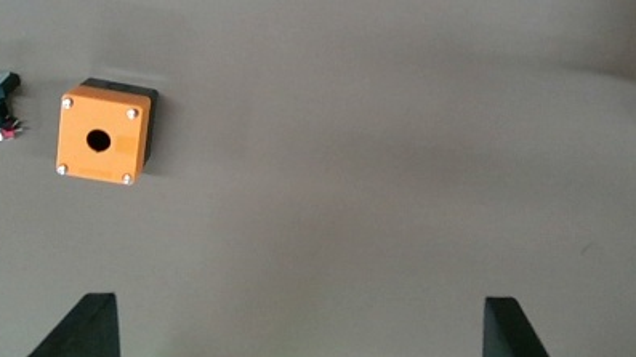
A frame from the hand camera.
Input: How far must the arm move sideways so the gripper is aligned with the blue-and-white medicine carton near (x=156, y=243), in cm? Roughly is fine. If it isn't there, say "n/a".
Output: n/a
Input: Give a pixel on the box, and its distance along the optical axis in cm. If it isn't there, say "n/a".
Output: (x=106, y=133), 56 cm
